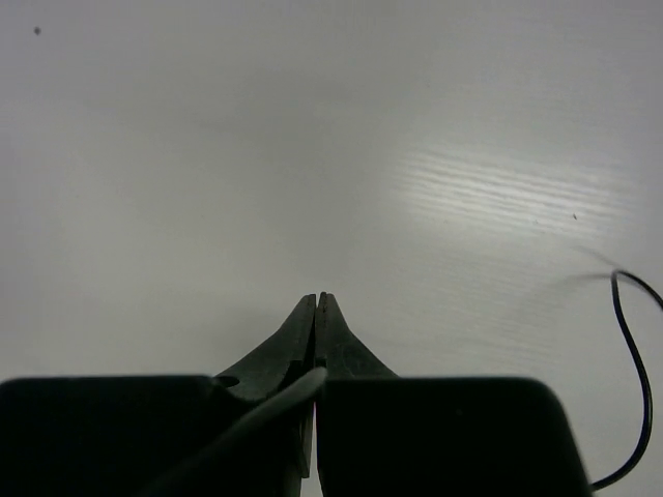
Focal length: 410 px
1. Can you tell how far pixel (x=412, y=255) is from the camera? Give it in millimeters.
Close to 242 millimeters.
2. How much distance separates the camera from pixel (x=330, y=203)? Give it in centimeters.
Looks like 25 centimeters.
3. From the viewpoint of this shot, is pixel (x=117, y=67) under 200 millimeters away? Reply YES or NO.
NO.
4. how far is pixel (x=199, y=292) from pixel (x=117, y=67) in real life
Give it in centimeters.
16 centimeters
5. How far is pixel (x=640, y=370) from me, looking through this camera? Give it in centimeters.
Estimated at 22 centimeters.
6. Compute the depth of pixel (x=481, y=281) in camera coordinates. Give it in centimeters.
Roughly 24 centimeters.
